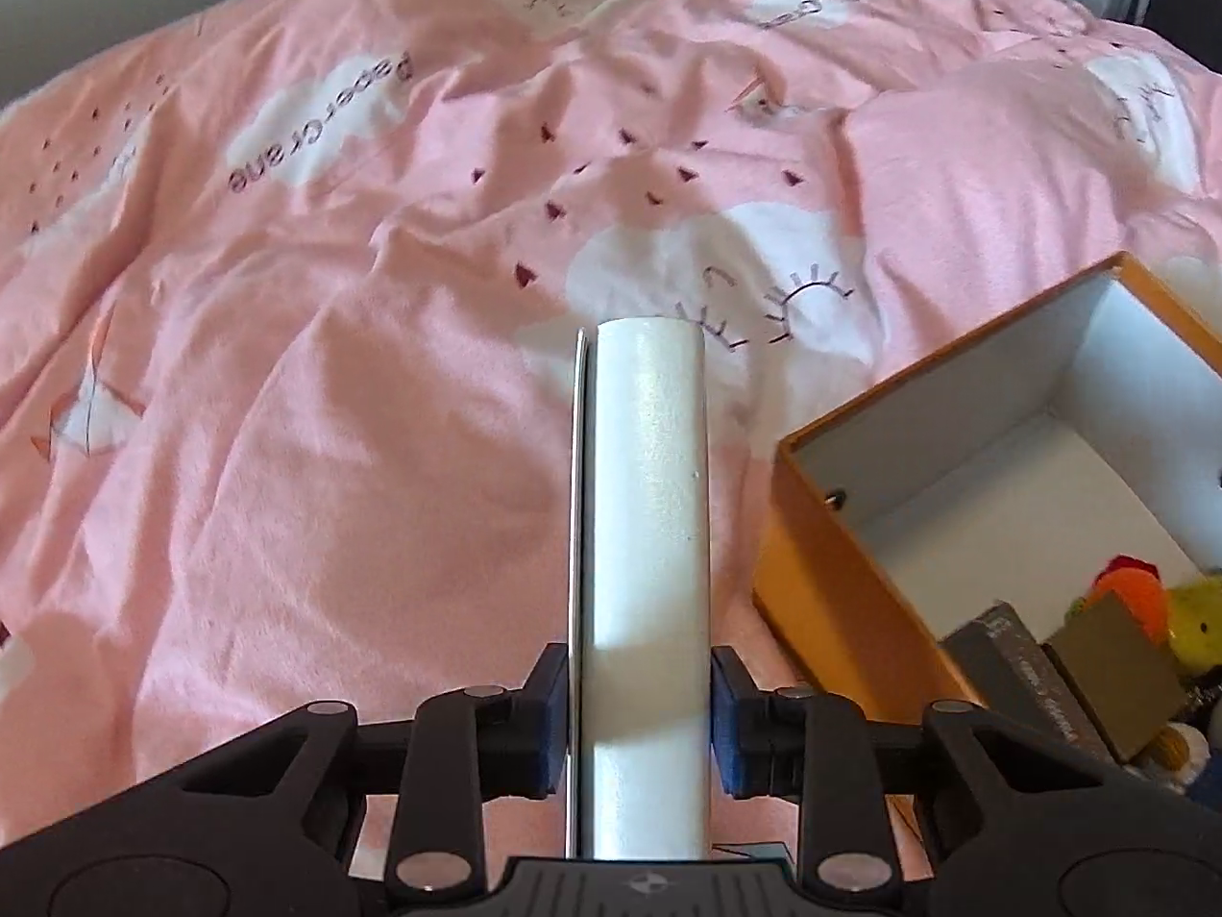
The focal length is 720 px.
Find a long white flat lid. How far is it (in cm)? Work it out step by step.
Location: (648, 522)
Opposite edges: (569, 588), (709, 589)
Apparent span = √((709 − 569)² + (589 − 588)²) = 140 px
Real span ≈ 2.7 cm
Depth = focal length × real span / apparent span = 720 × 2.7 / 140 = 13.9 cm
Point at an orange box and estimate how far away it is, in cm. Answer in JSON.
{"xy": [846, 600], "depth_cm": 22.3}
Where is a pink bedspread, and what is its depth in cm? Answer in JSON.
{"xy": [307, 386], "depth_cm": 29.2}
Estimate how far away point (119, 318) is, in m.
0.372
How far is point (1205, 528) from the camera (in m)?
0.289
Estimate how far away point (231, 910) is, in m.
0.049
